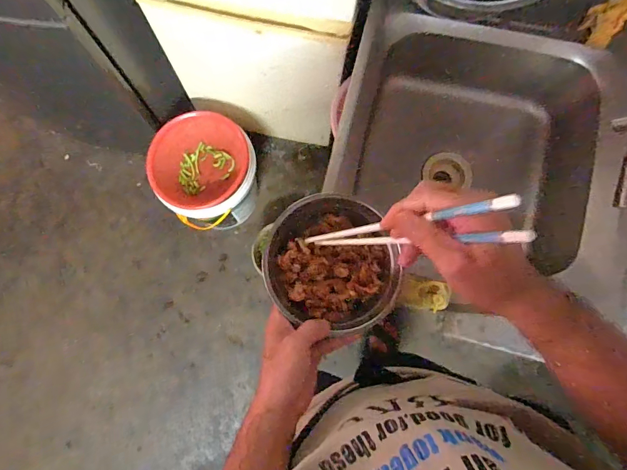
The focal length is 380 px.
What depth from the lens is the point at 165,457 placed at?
52.57 inches

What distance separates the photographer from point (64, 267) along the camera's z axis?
147.8cm

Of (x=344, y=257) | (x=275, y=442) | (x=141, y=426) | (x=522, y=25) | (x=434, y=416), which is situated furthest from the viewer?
(x=141, y=426)

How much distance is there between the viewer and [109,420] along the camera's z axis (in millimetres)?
1344

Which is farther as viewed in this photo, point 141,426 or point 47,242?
point 47,242

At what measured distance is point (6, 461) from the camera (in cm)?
135.2

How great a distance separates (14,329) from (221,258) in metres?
0.884

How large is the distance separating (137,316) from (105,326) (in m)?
0.131

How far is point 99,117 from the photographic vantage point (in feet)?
5.103

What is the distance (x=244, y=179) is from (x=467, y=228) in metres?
0.941

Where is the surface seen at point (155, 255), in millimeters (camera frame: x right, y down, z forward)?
(-651, 84, 1492)

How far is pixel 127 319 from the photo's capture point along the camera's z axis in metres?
1.436

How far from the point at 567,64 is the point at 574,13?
116mm

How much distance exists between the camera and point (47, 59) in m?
1.395

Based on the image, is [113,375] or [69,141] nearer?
[113,375]

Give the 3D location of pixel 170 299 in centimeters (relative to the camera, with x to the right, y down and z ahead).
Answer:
(-57.0, 25.7, 144.6)

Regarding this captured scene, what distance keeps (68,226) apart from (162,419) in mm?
897

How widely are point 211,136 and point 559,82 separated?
935 millimetres

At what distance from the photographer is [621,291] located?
692mm

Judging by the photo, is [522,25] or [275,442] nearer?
[275,442]

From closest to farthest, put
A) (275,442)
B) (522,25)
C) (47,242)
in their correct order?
(275,442) < (522,25) < (47,242)

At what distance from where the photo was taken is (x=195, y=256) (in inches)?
57.78

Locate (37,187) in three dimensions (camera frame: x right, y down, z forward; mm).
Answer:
(-1219, -210, 1550)
